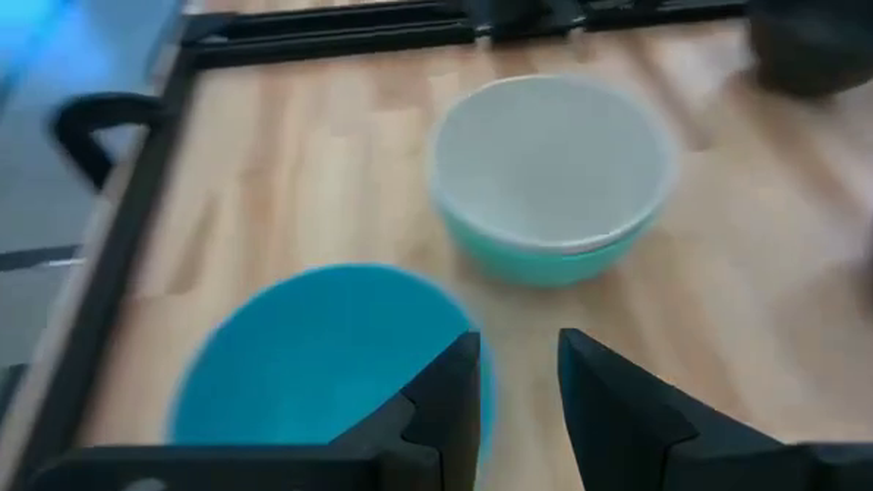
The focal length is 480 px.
Estimate the distance between the fingertips and the cyan bowl at 529,268. [cm]
=> 17.4
Should the end effector go left or right so it's aligned with the blue bowl at 333,337?
=> left
Project the fingertip-to-blue bowl at 333,337 vector onto the approach axis: how long is it? [cm]
=> 15.2
